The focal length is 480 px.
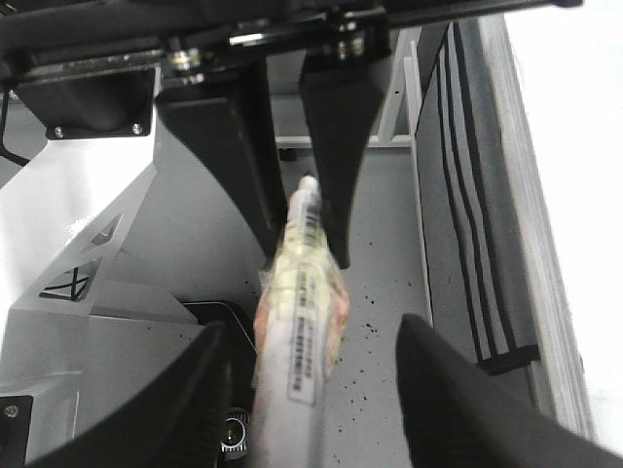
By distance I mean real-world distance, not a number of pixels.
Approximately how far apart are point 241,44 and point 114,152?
36.1cm

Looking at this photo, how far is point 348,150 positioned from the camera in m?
0.13

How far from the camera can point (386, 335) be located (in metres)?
1.09

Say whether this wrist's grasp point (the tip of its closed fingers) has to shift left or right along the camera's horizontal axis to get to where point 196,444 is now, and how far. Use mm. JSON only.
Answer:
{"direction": "left", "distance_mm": 22}

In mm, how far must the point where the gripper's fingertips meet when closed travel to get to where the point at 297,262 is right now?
25

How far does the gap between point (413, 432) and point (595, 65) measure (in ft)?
0.91

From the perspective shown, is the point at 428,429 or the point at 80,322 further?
the point at 80,322

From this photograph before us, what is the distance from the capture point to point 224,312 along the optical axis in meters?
1.01

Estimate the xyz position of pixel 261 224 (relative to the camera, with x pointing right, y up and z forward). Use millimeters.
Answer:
(-17, 0, 146)

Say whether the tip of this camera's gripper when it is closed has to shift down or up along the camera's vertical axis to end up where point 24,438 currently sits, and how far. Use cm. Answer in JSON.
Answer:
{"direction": "down", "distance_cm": 12.6}

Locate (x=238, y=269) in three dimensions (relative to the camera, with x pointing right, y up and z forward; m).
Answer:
(-0.190, -0.112, 1.172)

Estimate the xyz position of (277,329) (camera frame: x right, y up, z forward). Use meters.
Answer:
(-0.009, -0.024, 0.110)

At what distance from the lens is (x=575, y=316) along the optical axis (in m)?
0.27

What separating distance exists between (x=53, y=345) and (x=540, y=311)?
0.45 meters

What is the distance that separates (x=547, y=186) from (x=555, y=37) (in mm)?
101

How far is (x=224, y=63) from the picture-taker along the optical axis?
0.398 feet

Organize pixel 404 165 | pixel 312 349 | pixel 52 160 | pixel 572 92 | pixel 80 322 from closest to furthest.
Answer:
pixel 312 349
pixel 572 92
pixel 52 160
pixel 80 322
pixel 404 165

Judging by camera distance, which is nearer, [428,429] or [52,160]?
[428,429]

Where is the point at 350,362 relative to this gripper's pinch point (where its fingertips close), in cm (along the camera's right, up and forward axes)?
(7.9, -27.9, 95.6)

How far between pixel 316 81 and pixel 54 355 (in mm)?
481

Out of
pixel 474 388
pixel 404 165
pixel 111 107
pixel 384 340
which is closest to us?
pixel 474 388

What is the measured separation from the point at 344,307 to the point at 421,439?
0.04 meters

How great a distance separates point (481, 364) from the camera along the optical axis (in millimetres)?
475

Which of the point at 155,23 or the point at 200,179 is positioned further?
the point at 200,179

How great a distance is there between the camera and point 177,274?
3.836ft

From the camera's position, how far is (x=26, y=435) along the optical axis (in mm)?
354

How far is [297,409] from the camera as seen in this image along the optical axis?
9.2 cm
